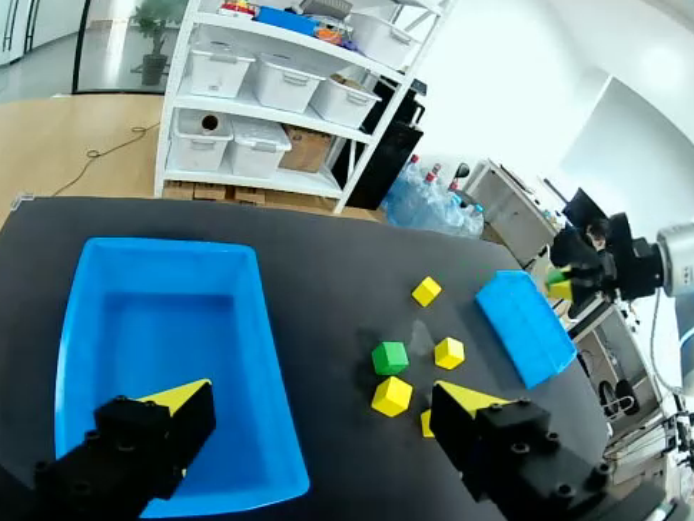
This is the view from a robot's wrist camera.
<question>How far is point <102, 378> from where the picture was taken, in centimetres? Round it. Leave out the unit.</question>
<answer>19</answer>
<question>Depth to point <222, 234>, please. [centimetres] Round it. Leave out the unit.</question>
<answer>38</answer>
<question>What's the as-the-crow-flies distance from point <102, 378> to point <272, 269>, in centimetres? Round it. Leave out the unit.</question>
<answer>24</answer>
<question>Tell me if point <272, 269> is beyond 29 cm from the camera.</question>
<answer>Yes.</answer>
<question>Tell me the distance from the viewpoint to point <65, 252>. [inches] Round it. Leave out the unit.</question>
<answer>9</answer>
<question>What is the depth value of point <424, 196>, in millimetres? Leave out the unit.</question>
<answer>1890</answer>
